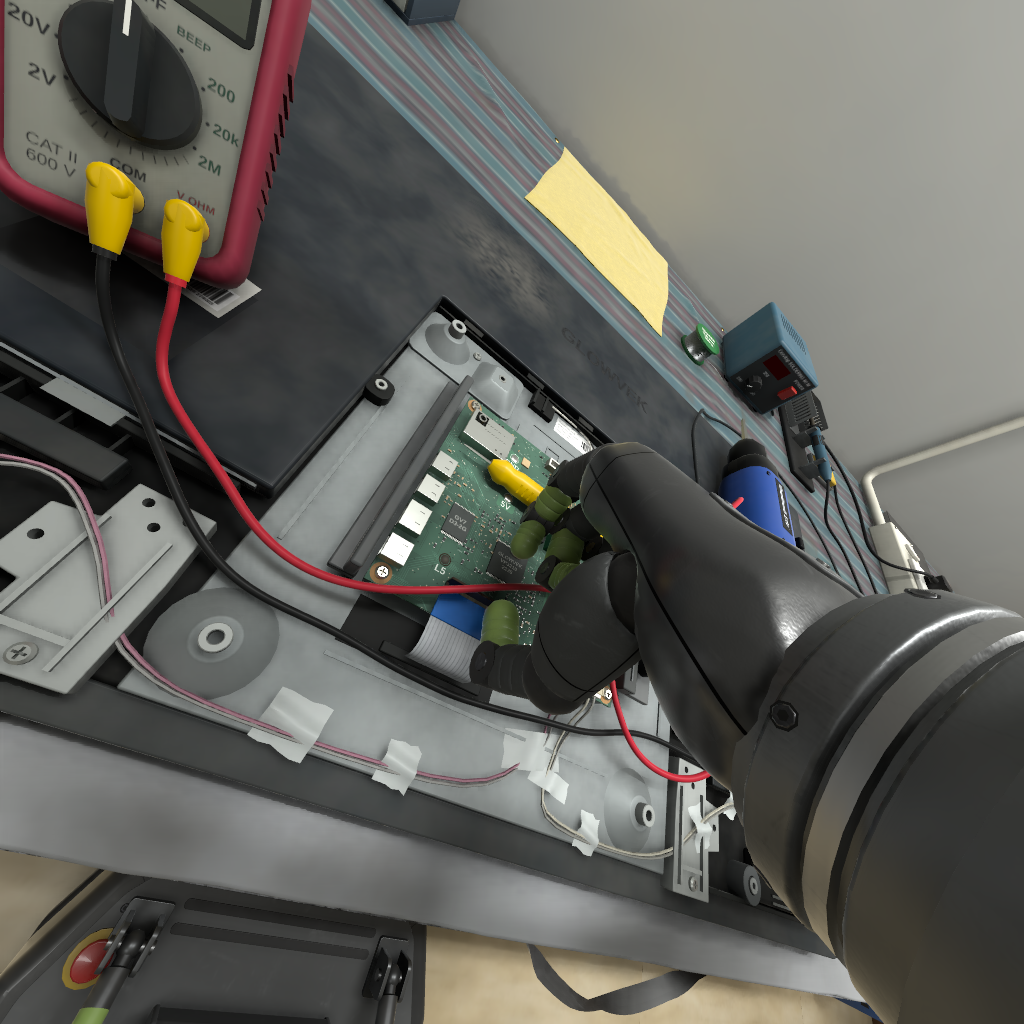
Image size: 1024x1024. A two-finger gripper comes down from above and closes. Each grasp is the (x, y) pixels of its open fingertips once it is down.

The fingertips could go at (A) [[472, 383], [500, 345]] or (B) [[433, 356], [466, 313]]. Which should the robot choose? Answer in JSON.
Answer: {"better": "B", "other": "misses"}

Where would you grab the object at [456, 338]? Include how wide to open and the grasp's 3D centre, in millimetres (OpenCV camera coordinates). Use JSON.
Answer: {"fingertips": [[434, 352], [469, 319]], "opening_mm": 52, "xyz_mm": [-40, -119, 256]}

